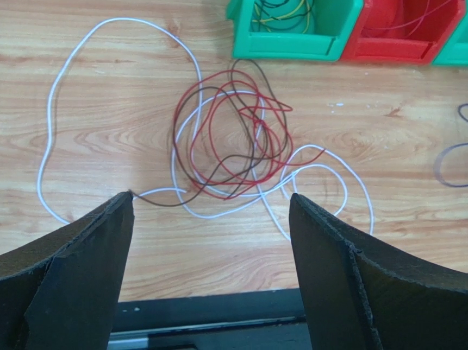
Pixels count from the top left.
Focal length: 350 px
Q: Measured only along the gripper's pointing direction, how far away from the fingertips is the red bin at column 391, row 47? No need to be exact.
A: 266mm
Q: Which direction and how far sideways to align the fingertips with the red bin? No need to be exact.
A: 198mm to the right
